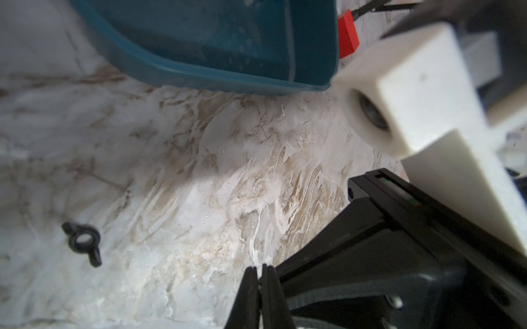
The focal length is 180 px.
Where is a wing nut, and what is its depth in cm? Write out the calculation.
Location: (82, 242)
Edges: (77, 223), (94, 267)
Size in the image = sqrt((94 - 77)^2 + (267 - 223)^2) = 47 px
Actual size ≈ 3.2 cm
Depth = focal length * actual size / size in the image = 180 * 3.2 / 47 = 12.3 cm
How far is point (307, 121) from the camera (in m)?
0.288
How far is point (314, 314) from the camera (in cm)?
9.9
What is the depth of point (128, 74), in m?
0.137
